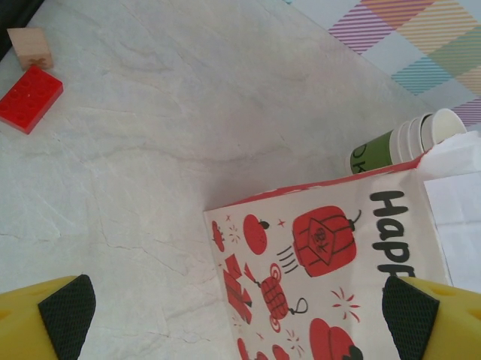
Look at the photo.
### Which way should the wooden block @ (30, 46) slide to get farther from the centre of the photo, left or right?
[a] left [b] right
[a] left

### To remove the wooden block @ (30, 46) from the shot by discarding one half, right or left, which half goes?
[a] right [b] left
[b] left

